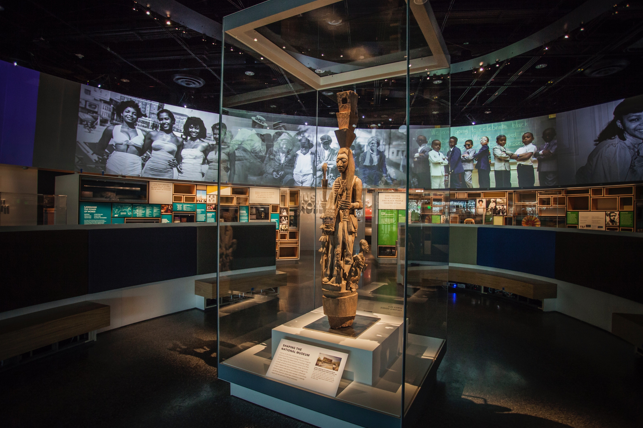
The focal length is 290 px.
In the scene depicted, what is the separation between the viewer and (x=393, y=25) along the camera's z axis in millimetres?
2307

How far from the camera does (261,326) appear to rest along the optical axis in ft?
9.42

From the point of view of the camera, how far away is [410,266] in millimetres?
2184

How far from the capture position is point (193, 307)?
4846 millimetres

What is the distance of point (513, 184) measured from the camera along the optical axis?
6.96 meters

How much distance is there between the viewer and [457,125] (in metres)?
7.61

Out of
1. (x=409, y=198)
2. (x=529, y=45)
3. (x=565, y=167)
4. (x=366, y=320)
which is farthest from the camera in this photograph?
(x=565, y=167)

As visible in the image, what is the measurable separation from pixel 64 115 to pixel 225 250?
524 cm

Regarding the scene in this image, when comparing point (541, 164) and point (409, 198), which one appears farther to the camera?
point (541, 164)

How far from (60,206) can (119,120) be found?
11.2 ft

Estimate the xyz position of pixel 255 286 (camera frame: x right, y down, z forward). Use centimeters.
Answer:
(-66, 73, 293)

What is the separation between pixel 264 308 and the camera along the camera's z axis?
2.98 metres

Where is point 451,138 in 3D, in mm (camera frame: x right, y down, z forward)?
(2648, -1542, 5768)

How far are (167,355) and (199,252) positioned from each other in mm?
1894

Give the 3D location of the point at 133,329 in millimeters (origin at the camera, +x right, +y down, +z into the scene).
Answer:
(-2489, 1542, 3899)

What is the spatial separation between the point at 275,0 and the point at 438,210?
234cm

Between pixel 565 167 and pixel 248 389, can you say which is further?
pixel 565 167

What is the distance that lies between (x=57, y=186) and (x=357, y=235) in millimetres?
6324

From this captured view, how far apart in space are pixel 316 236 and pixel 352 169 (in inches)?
42.5

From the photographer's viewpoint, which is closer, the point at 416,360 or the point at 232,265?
the point at 416,360

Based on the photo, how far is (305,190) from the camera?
11.4 ft

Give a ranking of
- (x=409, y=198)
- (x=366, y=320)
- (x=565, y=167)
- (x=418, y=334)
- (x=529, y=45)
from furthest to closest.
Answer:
(x=565, y=167) → (x=529, y=45) → (x=366, y=320) → (x=418, y=334) → (x=409, y=198)

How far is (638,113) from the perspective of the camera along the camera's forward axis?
4.77 metres
